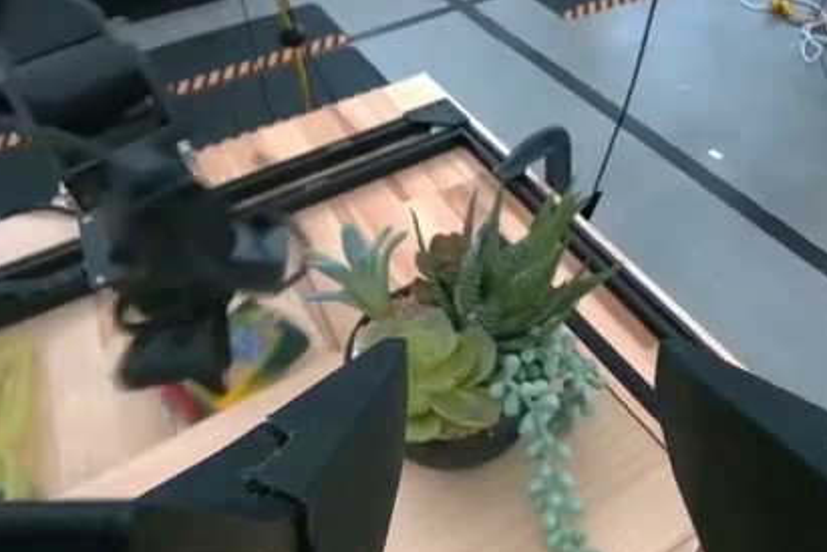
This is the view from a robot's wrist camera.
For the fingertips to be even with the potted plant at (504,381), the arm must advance 0.17 meters.
